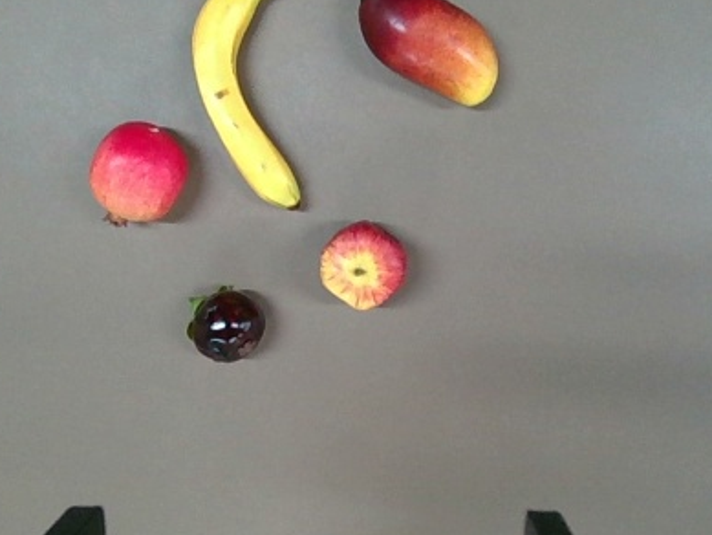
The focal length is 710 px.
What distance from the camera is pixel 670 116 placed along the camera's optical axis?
0.575 meters

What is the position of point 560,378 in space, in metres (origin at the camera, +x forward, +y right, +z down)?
(0.611, 0.177, 0.096)

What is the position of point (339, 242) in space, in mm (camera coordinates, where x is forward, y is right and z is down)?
(549, -13, -19)

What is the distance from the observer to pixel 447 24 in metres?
0.528

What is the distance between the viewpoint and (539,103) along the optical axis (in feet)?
1.904

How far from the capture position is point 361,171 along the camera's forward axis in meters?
0.598

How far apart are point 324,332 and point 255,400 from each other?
0.089m

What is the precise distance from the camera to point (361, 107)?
59.1 cm

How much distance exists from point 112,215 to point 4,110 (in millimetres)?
144

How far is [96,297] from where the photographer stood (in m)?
0.630

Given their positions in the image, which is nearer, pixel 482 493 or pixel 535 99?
pixel 535 99

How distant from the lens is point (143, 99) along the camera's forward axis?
602 millimetres

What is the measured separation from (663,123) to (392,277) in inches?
10.09

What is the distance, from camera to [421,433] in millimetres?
626

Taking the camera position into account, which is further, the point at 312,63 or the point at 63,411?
the point at 63,411

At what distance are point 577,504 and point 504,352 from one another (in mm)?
155
